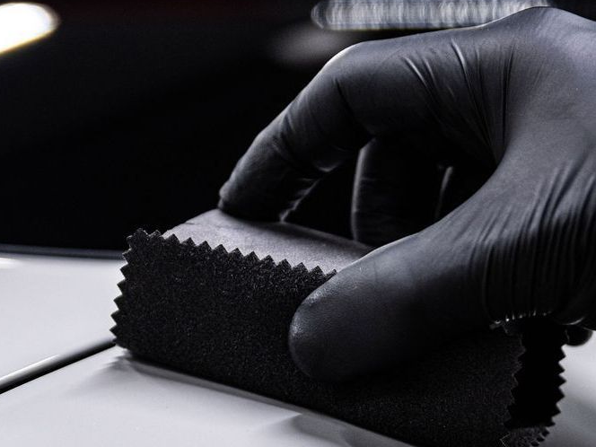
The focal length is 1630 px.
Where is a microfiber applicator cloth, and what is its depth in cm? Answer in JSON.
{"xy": [248, 320], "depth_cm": 38.2}
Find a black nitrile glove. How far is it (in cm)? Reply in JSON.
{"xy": [542, 188], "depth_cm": 39.0}
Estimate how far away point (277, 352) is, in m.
0.381
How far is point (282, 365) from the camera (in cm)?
37.9
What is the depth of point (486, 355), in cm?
37.8
